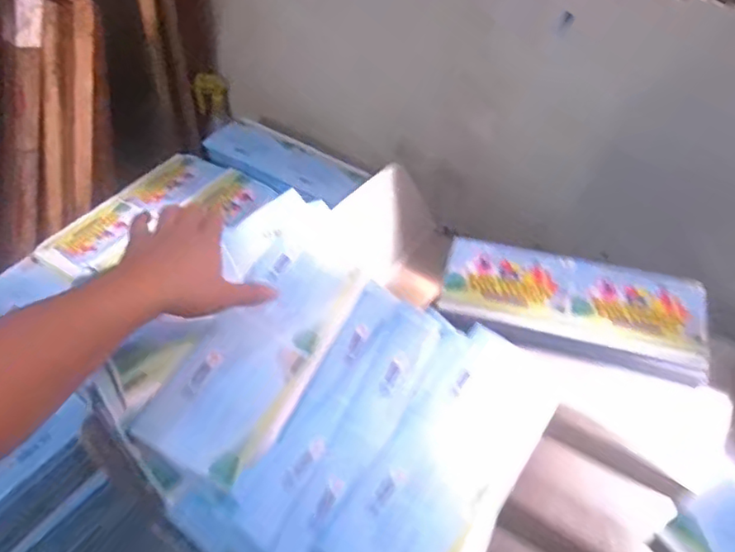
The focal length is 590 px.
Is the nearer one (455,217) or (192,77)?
(455,217)

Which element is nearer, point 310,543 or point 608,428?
point 310,543

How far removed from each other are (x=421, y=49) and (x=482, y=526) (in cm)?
87.3

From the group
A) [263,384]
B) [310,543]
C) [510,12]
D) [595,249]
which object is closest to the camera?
[310,543]

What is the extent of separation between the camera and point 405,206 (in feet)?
2.777

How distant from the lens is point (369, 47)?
1.148m

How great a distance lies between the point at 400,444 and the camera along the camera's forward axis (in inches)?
22.50

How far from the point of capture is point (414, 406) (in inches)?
23.73

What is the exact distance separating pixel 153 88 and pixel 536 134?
0.695 metres

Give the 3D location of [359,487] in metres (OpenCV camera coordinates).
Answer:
(-0.007, 0.193, 0.540)

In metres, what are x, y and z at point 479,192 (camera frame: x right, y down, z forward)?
(0.192, -0.144, 1.017)

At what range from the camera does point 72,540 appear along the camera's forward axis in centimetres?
78.8

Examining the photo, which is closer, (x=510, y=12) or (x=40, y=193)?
(x=510, y=12)

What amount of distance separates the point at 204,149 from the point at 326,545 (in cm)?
82.4

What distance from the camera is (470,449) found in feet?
1.906

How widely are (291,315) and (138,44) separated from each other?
2.237 ft

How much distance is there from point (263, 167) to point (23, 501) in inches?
25.93

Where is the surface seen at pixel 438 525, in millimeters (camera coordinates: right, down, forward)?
(63, 221, 524)

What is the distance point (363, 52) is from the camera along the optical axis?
1.157 meters

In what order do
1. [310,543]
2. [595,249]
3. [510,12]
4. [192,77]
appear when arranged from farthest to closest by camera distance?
[192,77] → [595,249] → [510,12] → [310,543]

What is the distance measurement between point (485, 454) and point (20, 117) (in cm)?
87.9

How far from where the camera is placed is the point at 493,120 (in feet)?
3.104

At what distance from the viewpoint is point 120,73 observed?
1.069 m
